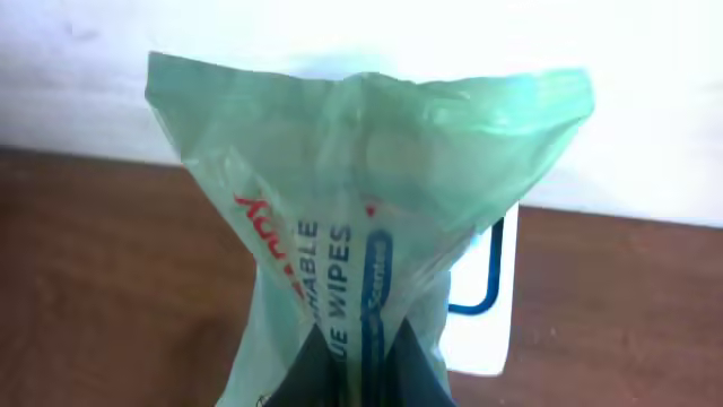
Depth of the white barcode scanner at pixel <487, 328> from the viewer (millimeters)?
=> 206 mm
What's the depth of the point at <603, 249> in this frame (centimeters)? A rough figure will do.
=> 27 cm
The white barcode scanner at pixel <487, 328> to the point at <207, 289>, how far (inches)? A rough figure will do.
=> 10 in
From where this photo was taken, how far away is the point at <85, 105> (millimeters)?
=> 390 mm
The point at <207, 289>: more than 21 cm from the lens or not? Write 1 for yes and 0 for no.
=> 1
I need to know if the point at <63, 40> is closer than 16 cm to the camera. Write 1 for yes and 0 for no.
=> 0
